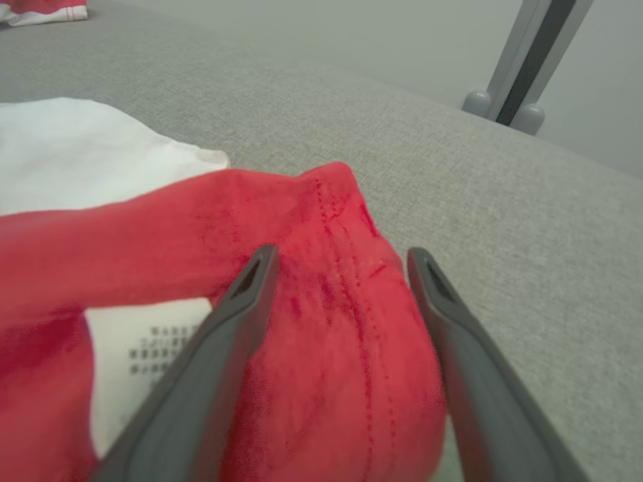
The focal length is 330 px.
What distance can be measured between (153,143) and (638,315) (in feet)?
0.802

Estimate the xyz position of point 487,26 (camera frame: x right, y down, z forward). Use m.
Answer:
(0.231, -0.300, 0.450)

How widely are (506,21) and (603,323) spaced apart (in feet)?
1.566

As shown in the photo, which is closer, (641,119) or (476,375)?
(476,375)

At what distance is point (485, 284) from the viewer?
5.22 inches

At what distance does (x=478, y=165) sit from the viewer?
19.2 centimetres

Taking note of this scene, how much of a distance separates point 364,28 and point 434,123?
405 millimetres

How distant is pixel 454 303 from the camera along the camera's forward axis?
80 millimetres

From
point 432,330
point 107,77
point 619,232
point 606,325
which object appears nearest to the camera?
point 432,330

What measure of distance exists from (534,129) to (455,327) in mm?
549

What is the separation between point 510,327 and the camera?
4.71 inches

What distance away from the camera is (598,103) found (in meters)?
0.433

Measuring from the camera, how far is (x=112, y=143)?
17.1 centimetres

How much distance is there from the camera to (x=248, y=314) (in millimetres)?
83

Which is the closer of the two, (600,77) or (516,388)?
(516,388)

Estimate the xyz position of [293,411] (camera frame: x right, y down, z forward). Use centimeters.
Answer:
(-0.8, 4.7, 8.7)

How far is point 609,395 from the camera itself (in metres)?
0.102
